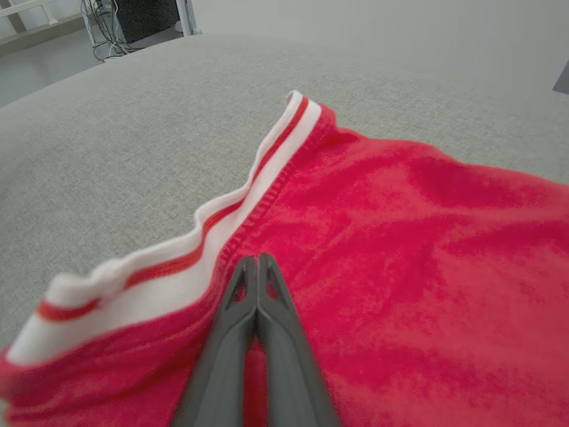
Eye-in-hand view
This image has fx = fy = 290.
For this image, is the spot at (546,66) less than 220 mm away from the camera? no
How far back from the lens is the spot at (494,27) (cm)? approx. 57 cm
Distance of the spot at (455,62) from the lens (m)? approx. 0.63 m
